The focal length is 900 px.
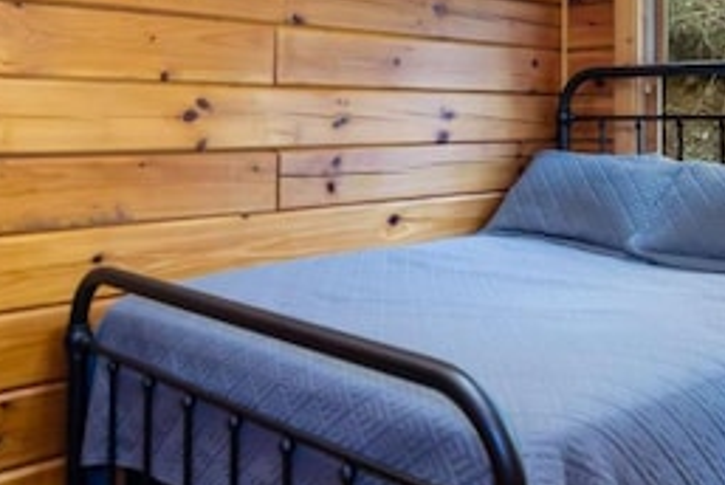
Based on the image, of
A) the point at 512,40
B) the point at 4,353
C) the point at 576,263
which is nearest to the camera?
the point at 4,353

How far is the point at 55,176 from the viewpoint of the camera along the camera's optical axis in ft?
6.86

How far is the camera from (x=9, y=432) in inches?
83.3

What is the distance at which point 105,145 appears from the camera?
2158mm

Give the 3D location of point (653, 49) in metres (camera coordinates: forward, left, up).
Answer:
(3.16, -1.07, 0.71)

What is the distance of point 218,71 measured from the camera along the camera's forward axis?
2347 millimetres

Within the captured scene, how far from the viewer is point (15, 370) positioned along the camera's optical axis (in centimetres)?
210

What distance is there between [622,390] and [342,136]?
1434mm

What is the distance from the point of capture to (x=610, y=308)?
192 cm

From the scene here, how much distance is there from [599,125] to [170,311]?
197 centimetres

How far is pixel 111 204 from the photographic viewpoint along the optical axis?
2192 millimetres

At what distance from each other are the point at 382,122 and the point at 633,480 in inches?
64.2

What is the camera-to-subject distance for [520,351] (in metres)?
1.60

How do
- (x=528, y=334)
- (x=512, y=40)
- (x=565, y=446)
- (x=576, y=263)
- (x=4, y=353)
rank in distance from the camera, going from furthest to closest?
(x=512, y=40) > (x=576, y=263) > (x=4, y=353) > (x=528, y=334) > (x=565, y=446)

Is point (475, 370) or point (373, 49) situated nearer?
point (475, 370)

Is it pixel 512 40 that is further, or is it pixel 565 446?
pixel 512 40

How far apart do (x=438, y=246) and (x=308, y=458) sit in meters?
1.27

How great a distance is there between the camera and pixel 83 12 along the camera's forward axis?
2.09 meters

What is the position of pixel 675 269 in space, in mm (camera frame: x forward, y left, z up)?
(2393, -847, -68)

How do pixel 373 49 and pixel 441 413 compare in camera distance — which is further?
pixel 373 49

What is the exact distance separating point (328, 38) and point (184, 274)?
791mm

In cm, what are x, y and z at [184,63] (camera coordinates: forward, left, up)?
(228, 45, 46)

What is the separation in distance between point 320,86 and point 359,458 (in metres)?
1.44
